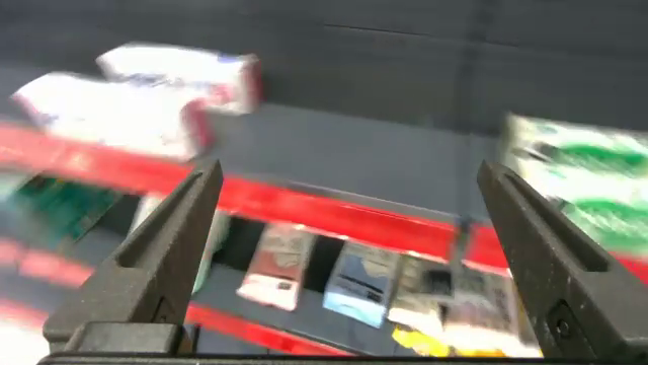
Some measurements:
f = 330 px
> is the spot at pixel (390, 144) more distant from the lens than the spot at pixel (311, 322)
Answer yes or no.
No.
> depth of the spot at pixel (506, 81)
0.496 m.
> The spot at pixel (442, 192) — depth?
0.336 m.
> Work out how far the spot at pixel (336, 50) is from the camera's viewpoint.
0.537 m.
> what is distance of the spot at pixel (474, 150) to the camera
0.385 m.
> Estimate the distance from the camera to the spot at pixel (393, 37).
0.501 m.
